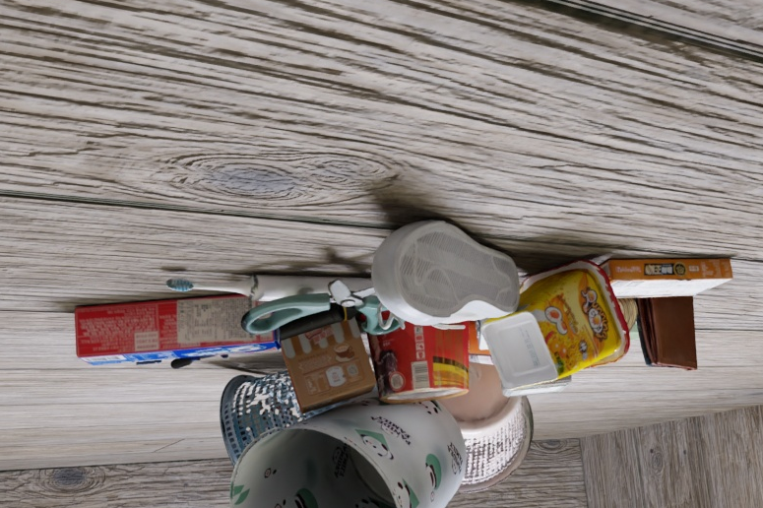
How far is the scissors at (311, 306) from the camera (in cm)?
91.6
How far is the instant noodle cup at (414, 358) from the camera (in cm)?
109.4
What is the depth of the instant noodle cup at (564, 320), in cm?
94.1
